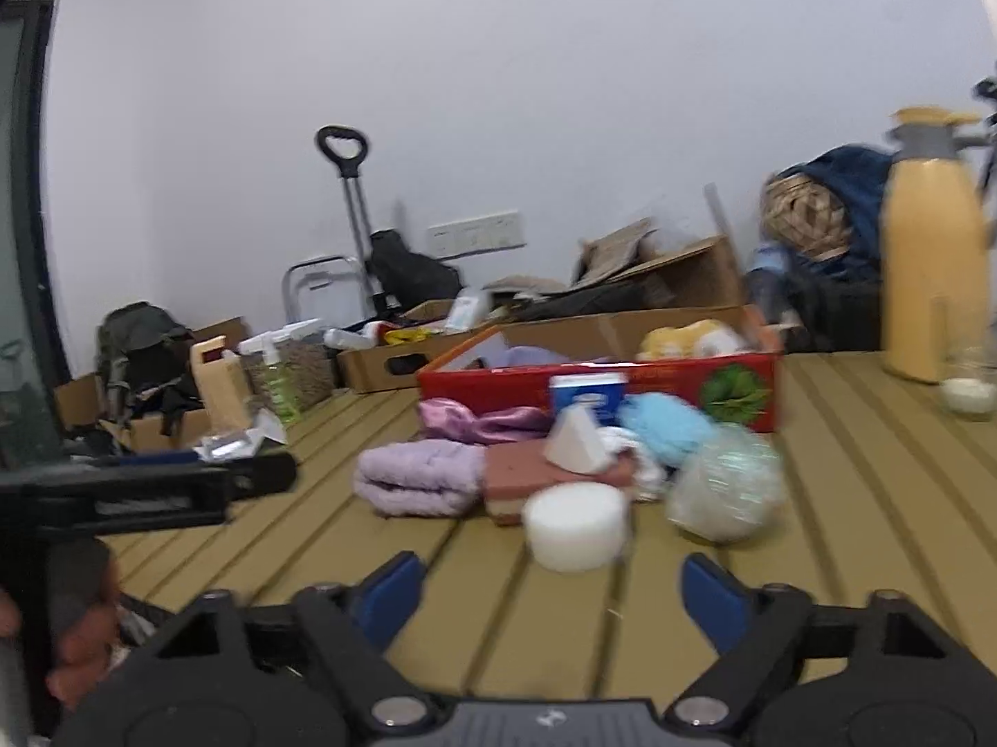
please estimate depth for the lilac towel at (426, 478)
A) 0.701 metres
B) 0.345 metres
B) 0.345 metres
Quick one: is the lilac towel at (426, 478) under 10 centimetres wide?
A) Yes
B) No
A) Yes
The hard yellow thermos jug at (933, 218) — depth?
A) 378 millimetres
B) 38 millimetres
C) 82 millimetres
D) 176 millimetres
A) 378 millimetres
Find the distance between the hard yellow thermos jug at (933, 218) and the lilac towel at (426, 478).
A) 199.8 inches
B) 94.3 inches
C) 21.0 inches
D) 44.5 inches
C) 21.0 inches
